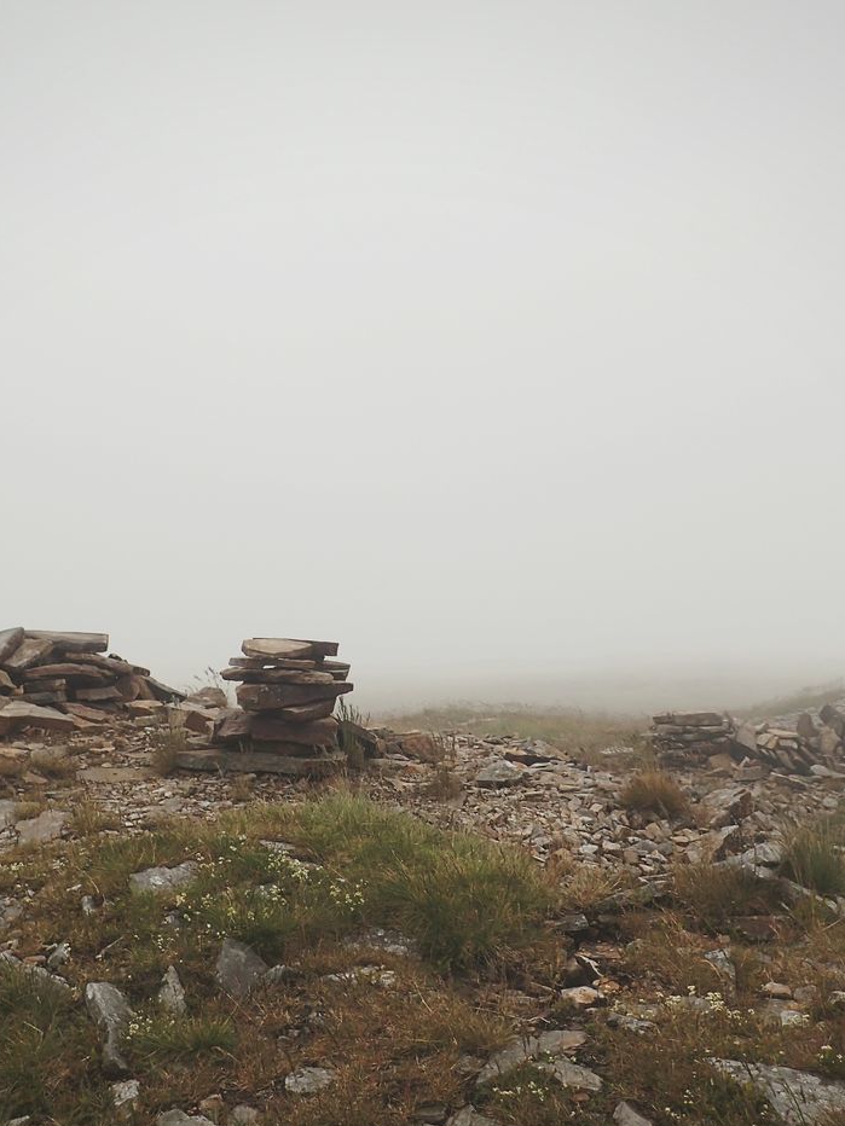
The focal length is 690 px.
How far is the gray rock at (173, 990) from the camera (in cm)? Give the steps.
Endpoints: (172, 965), (173, 1014)
Actual span ≈ 35.9 cm
Apparent span = √((173 − 172)² + (1014 − 965)²) = 49 px
Distance from the camera = focal length × actual span ÷ apparent span = 690 × 35.9 ÷ 49 = 505.5 cm
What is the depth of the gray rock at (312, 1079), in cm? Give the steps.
Endpoints: (284, 1080), (334, 1080)
Actual span ≈ 31.5 cm
Apparent span = 334 − 284 = 50 px
Distance from the camera = focal length × actual span ÷ apparent span = 690 × 31.5 ÷ 50 = 434.7 cm
